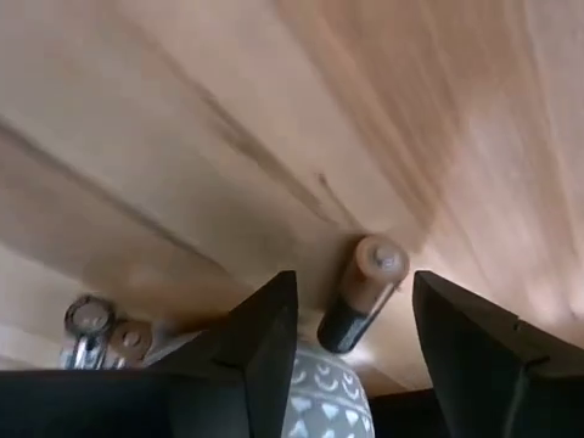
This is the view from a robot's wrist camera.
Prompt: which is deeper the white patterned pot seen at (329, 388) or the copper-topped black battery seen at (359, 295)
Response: The white patterned pot.

